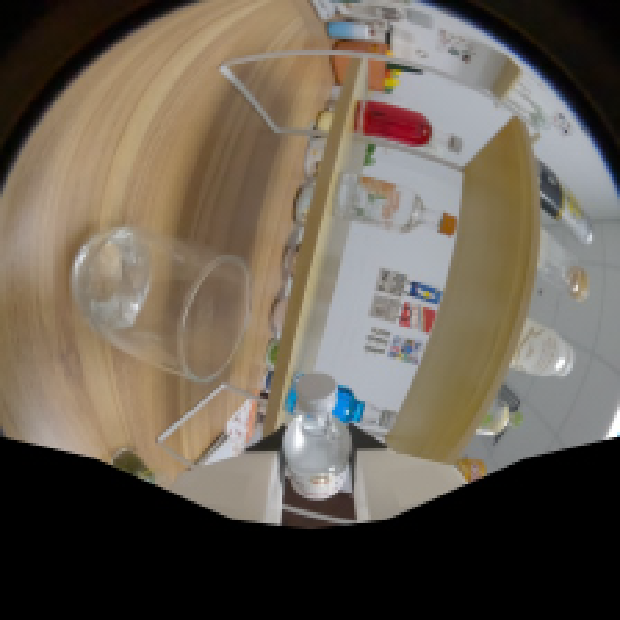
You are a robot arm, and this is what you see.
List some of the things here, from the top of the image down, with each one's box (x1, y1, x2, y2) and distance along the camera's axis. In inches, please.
wooden shelf: [266, 61, 540, 462], 7.3 in
red bottle: [357, 100, 432, 147], 5.7 in
clear glass bottle: [335, 172, 457, 235], 6.1 in
clear glass cup: [72, 227, 252, 382], 3.1 in
blue bottle: [285, 374, 396, 432], 7.6 in

